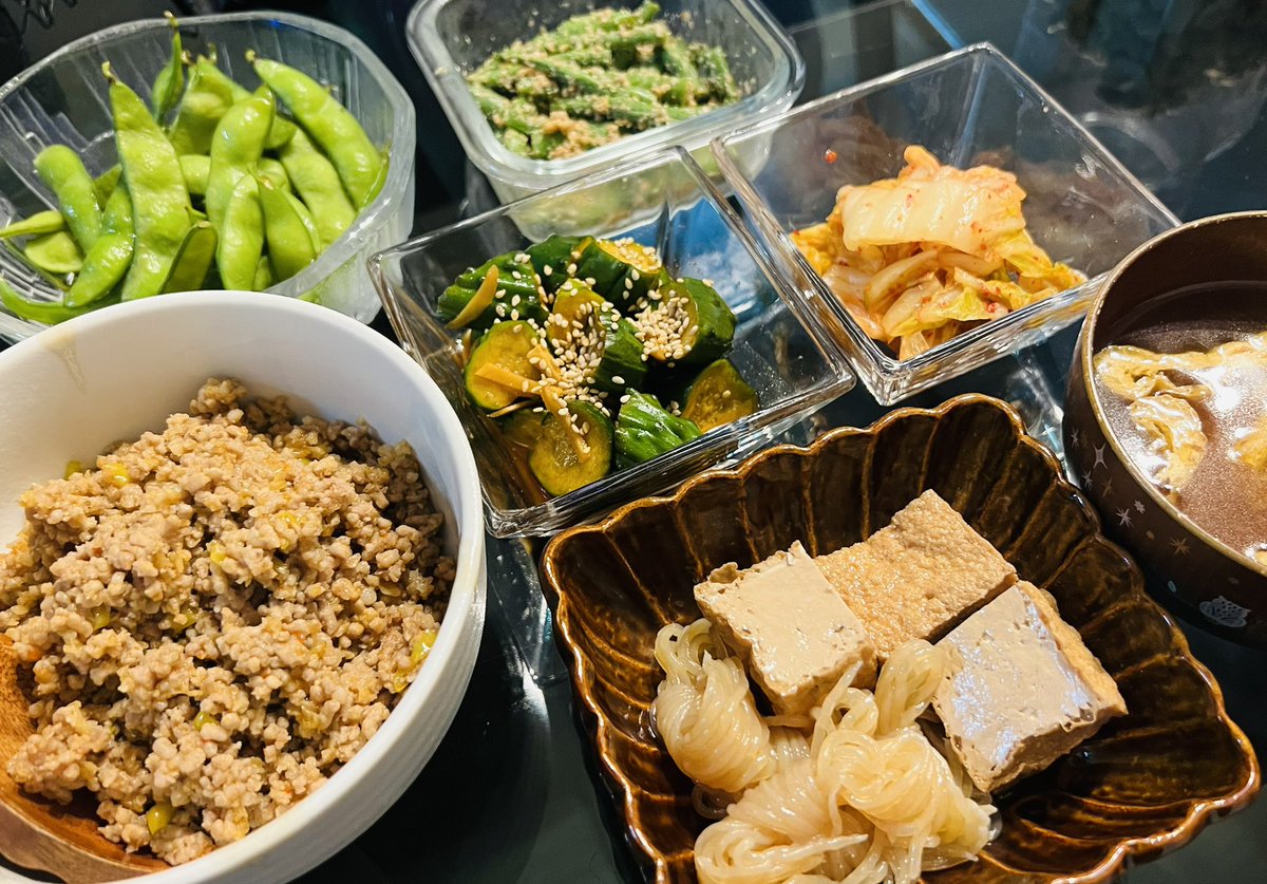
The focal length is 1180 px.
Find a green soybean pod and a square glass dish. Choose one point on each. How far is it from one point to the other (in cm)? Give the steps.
Green soybean pod: at (148, 192), depth ≈ 31.4 cm
Square glass dish: at (682, 251), depth ≈ 32.9 cm
Difference in the image plane ≈ 14.3 cm
Depth difference = 32.9 - 31.4 = 1.5 cm
Distance = sqrt(difference in the image plane^2 + depth difference^2) = sqrt(14.3^2 + 1.5^2) = 14.4 cm
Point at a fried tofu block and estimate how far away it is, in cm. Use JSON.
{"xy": [1019, 689], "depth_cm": 24.2}
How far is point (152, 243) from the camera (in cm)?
30.9
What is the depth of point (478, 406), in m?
0.284
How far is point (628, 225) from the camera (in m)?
0.335
